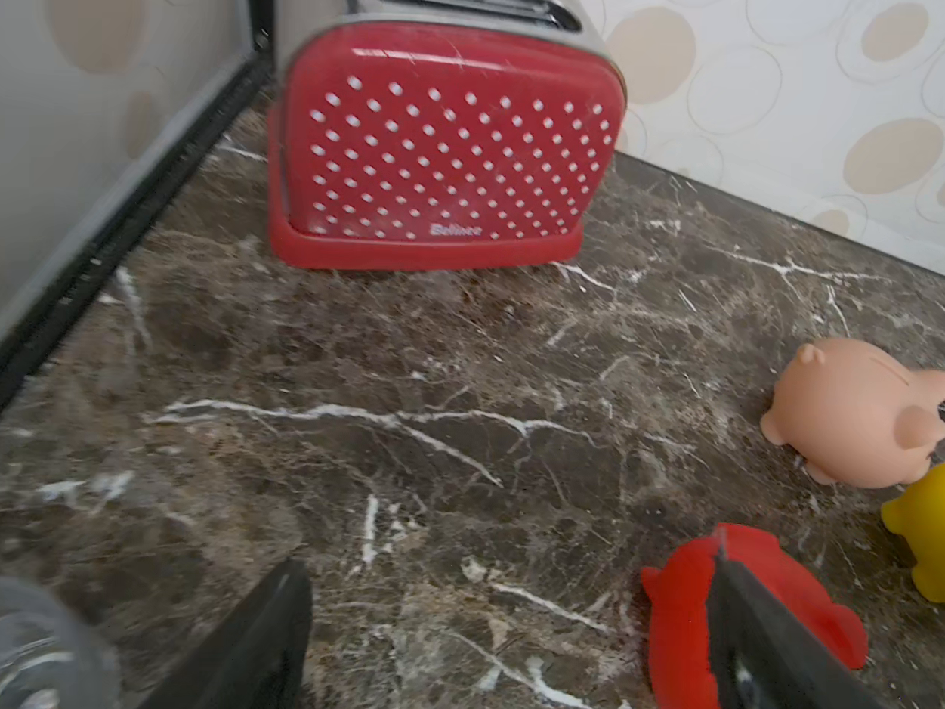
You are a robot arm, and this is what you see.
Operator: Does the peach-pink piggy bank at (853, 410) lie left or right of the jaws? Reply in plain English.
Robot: Measured against the claw, the peach-pink piggy bank at (853, 410) lies right.
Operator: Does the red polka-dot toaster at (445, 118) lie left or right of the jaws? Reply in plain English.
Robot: Measured against the claw, the red polka-dot toaster at (445, 118) lies left.
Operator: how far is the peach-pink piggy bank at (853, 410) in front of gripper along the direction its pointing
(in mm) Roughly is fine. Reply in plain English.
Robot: The approach depth from the fingertips to the peach-pink piggy bank at (853, 410) is about 251mm.
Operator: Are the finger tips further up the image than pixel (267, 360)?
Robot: No.
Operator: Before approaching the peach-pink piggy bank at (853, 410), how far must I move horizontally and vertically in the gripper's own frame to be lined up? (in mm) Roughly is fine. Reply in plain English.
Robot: The alignment correction needed for the peach-pink piggy bank at (853, 410) in the gripper's frame is 269mm right and 159mm down.
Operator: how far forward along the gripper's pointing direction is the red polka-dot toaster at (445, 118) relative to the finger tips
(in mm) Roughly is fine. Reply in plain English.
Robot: The remaining forward travel before the fingers are even with the red polka-dot toaster at (445, 118) is 283mm.
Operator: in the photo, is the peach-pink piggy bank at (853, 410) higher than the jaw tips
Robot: Yes.
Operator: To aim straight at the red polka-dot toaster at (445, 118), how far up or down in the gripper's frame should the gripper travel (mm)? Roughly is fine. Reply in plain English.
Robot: Looking through the wrist camera, the vertical separation between the gripper's forward line and the red polka-dot toaster at (445, 118) is 39mm up.
